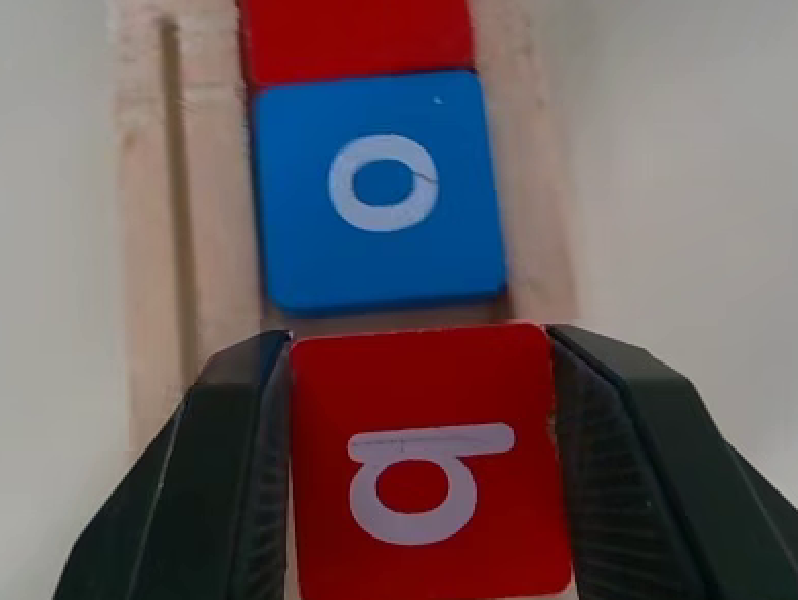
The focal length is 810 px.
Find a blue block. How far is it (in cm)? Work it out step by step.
Pixel: (375, 179)
Endpoints: (259, 205), (493, 182)
Apparent size = sqrt((493 - 259)^2 + (205 - 182)^2) = 235 px
Actual size: about 3.2 cm
Depth = focal length * actual size / apparent size = 810 * 3.2 / 235 = 11.0 cm
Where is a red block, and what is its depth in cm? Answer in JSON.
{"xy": [424, 465], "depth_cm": 9.5}
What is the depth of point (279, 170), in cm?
11.0
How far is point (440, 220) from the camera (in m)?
0.109
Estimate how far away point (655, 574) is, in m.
0.065
